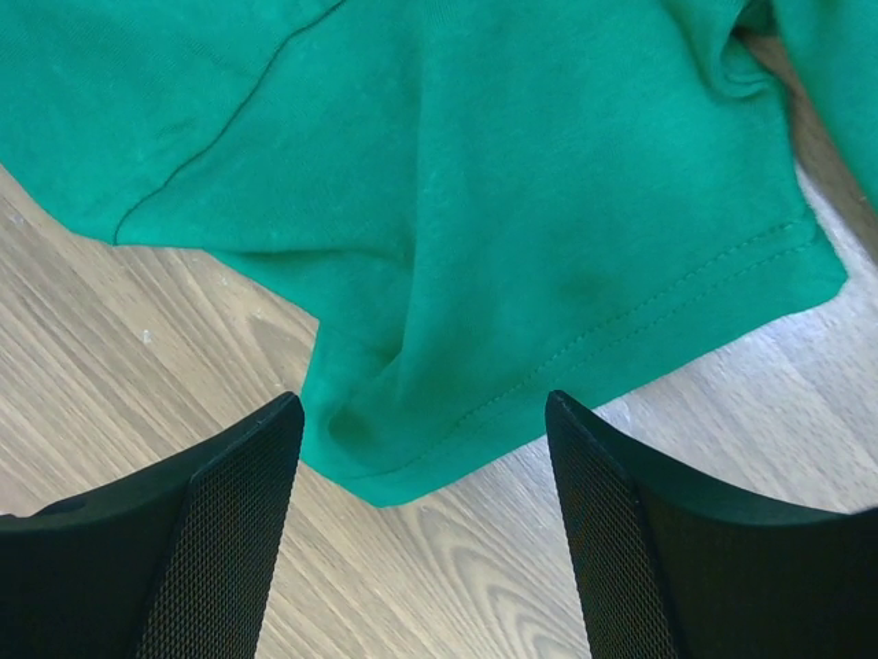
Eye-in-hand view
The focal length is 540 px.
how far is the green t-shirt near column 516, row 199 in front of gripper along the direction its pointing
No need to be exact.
3 centimeters
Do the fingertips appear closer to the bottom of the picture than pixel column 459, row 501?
no
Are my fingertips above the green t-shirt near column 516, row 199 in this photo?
no
